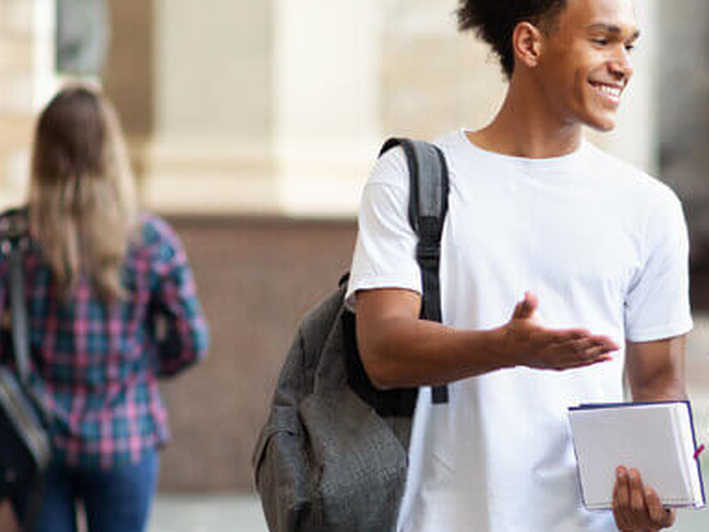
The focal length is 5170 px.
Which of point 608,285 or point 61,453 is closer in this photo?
point 608,285

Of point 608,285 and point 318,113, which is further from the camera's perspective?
point 318,113

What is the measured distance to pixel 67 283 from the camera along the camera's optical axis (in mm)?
13162

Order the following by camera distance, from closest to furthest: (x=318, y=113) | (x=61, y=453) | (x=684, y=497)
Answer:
(x=684, y=497) → (x=61, y=453) → (x=318, y=113)

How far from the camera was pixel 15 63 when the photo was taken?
25.3m

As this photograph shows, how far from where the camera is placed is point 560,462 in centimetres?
804

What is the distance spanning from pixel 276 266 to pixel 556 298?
21692mm

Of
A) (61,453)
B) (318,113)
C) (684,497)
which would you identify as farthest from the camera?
(318,113)

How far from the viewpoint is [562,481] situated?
26.3 ft

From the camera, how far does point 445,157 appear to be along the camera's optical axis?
8.11 meters

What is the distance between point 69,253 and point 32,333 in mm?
268

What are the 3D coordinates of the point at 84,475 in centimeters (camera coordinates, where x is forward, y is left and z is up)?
(1326, 69, -54)

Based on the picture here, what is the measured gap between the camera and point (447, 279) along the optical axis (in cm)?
805

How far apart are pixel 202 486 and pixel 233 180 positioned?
203cm

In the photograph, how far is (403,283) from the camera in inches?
313

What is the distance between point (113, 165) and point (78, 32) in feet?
43.3

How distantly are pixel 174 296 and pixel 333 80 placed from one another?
60.1ft

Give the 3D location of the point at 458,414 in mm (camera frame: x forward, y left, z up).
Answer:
(8073, -163, -232)

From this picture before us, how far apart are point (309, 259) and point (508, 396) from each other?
71.5 ft

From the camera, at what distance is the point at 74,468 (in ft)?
43.2

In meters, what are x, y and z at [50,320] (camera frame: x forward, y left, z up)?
(13.26, 0.78, -0.14)

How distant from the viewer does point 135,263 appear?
1331 cm
